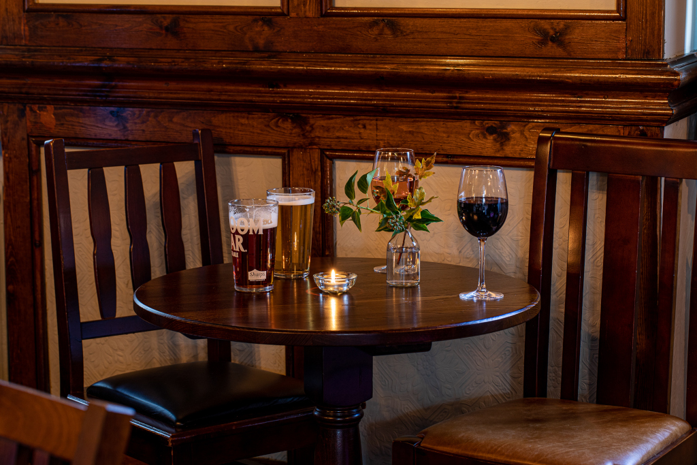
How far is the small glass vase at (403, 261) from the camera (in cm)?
298.5
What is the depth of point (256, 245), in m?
2.940
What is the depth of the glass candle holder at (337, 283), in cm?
295.0
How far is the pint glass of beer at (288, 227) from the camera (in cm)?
305.1
